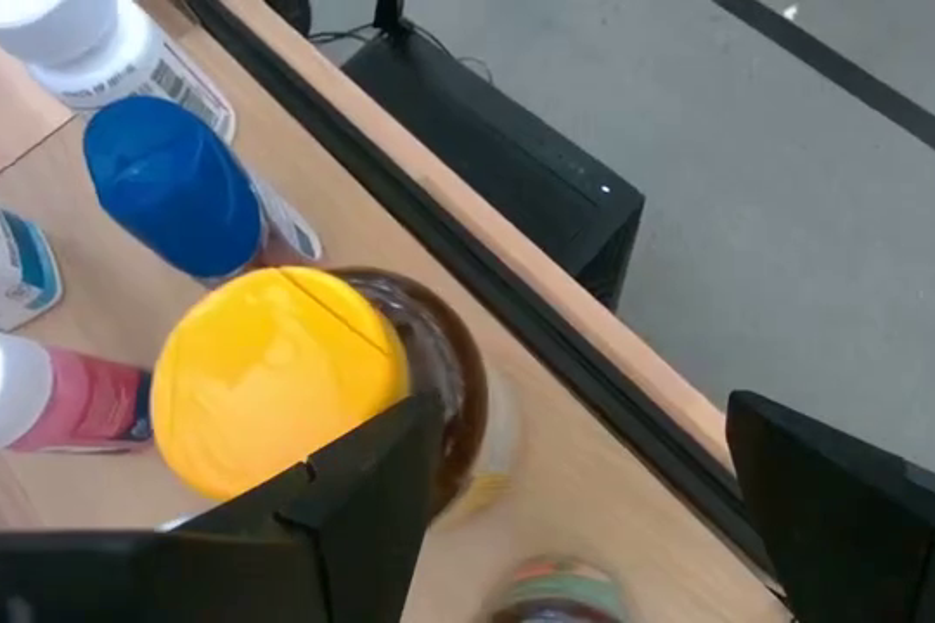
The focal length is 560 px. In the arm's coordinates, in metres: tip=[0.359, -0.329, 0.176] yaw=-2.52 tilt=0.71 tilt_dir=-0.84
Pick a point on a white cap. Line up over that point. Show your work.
White cap: pixel (19, 369)
Going straight down, the gripper lands at: (594, 466)
Error right in the image ≈ -0.182 m
Error up in the image ≈ 0.024 m
Image right, in the arm's axes = (cos(yaw), sin(yaw)) = (cos(-2.52), sin(-2.52)) = (-0.813, -0.582)
Image up, in the arm's axes = (-sin(yaw), cos(yaw)) = (0.582, -0.813)
Move = error right × image right + error up × image up = -0.182 × (-0.813, -0.582) + 0.024 × (0.582, -0.813) = (0.162, 0.086) m
New position = tip + move = (0.359, -0.329) + (0.162, 0.086) = (0.521, -0.243) m
Distance to move = √(0.162² + 0.086²) = 0.183 m
Lined up to begin with (within 0.02 m)? 0.183 ≥ 0.02, so no
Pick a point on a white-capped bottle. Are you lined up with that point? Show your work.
White-capped bottle: pixel (97, 52)
Going straight down, the gripper lands at: (594, 466)
Error right in the image ≈ -0.182 m
Error up in the image ≈ 0.145 m
Image right, in the arm's axes = (cos(yaw), sin(yaw)) = (cos(-2.52), sin(-2.52)) = (-0.813, -0.582)
Image up, in the arm's axes = (-sin(yaw), cos(yaw)) = (0.582, -0.813)
Move = error right × image right + error up × image up = -0.182 × (-0.813, -0.582) + 0.145 × (0.582, -0.813) = (0.232, -0.012) m
New position = tip + move = (0.359, -0.329) + (0.232, -0.012) = (0.591, -0.341) m
Distance to move = √(0.232² + (-0.012)²) = 0.232 m
Lined up (within 0.02 m)? 0.232 ≥ 0.02, so no
